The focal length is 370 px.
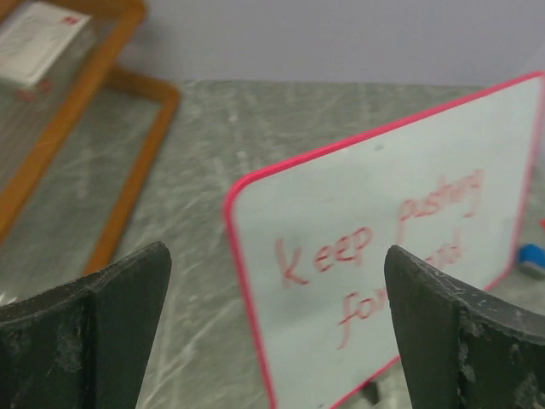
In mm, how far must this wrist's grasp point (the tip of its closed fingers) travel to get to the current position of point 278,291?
153

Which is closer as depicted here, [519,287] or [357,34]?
[519,287]

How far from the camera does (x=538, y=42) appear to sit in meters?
0.73

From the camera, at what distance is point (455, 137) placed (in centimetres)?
35.3

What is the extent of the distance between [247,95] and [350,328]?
44.8 cm

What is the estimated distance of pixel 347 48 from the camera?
65.8 cm

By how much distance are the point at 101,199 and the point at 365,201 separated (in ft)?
1.19

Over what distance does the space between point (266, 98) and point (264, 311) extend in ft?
1.51

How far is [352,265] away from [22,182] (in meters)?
0.30

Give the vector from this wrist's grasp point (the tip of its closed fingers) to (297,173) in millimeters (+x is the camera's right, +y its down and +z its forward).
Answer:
(17, -41, 117)

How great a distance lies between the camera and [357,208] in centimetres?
31.2

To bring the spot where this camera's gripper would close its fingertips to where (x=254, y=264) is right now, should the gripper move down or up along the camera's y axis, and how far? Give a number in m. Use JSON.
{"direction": "down", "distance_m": 0.026}

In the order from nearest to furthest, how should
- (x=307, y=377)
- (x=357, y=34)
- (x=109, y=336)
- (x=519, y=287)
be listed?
1. (x=109, y=336)
2. (x=307, y=377)
3. (x=519, y=287)
4. (x=357, y=34)

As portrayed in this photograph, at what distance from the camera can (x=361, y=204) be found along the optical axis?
0.31m

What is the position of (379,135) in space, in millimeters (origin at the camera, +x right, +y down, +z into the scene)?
(88, -57, 297)

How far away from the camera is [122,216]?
0.48m

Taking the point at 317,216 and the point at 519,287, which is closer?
the point at 317,216

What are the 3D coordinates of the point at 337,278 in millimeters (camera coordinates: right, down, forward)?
(59, 67, 329)

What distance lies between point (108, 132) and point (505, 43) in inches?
30.12

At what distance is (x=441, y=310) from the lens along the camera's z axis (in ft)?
0.29

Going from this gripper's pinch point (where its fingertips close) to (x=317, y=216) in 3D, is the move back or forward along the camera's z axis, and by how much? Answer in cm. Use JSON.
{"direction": "forward", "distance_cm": 14.1}

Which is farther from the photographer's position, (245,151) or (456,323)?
(245,151)

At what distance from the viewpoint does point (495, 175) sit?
16.53 inches

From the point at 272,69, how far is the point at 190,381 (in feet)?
1.70

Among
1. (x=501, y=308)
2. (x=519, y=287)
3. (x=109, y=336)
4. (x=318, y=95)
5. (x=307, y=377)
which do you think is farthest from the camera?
(x=318, y=95)

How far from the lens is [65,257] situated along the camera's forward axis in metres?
0.46

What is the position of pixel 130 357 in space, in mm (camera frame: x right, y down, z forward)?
(-43, 47, 114)
